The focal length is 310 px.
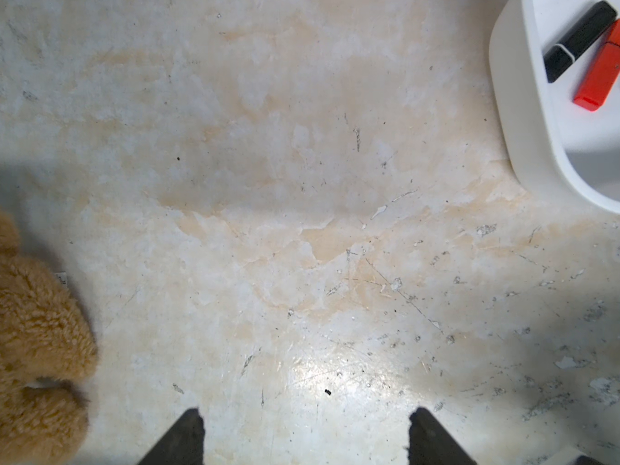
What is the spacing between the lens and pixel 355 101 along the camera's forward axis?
0.241 meters

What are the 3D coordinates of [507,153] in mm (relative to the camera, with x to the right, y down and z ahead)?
(148, -55, 229)

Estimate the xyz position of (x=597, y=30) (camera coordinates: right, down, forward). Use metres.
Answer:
(0.199, -0.130, 0.213)

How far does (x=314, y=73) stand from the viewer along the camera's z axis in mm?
245

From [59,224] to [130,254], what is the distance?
0.222 ft

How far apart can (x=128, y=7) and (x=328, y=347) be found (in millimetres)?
306

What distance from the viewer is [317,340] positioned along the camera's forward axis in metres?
0.245

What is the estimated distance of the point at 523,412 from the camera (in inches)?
8.97

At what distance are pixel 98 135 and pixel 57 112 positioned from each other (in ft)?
0.138

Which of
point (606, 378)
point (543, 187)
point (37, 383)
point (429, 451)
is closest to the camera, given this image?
point (429, 451)

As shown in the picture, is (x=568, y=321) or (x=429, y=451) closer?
(x=429, y=451)

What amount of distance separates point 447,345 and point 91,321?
0.970 feet

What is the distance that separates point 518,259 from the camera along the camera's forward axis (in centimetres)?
22.8

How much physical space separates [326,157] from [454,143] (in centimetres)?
9.8

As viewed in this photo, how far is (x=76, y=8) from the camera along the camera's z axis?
0.878ft

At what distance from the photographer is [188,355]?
256 millimetres

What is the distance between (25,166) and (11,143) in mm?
23

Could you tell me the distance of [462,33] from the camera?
233 millimetres

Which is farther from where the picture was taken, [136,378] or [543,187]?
[136,378]

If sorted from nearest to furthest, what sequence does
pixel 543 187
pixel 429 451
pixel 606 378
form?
1. pixel 429 451
2. pixel 543 187
3. pixel 606 378

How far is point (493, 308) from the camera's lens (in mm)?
230

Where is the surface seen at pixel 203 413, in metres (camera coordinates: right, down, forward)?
(-0.090, 0.143, 0.255)

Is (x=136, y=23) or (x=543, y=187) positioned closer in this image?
(x=543, y=187)
